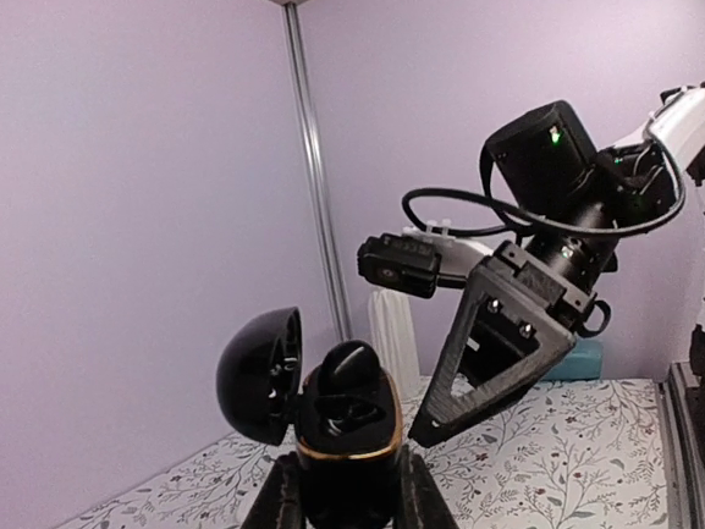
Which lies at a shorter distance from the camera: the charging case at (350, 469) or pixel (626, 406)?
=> charging case at (350, 469)
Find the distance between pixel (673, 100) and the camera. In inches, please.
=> 13.1
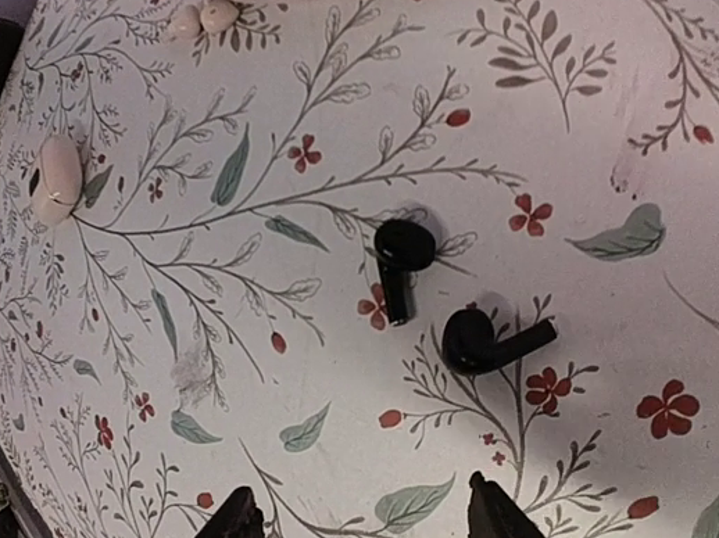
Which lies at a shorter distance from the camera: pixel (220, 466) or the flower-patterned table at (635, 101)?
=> flower-patterned table at (635, 101)
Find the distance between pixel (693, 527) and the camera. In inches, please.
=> 3.8
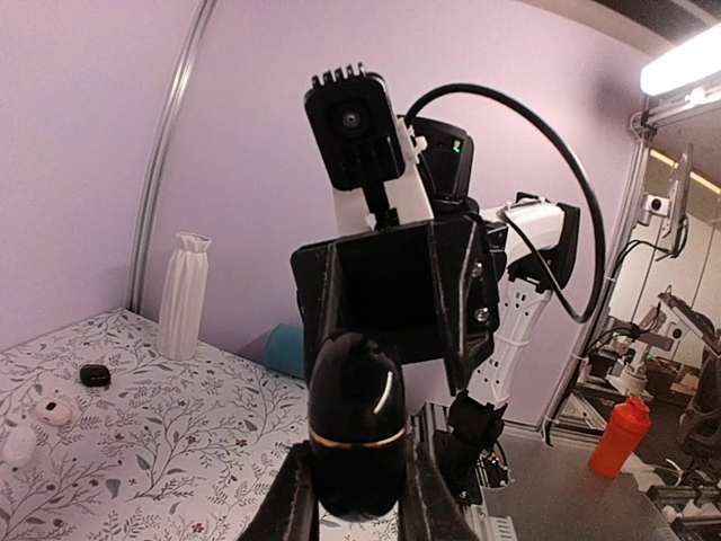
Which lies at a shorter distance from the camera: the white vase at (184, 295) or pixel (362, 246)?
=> pixel (362, 246)
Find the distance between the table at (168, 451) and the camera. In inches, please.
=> 17.3
